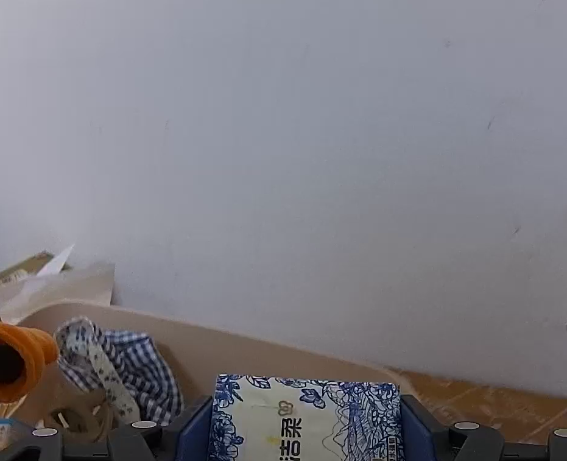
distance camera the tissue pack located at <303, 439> about 4.2 inches
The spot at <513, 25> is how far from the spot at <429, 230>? about 7.3 inches
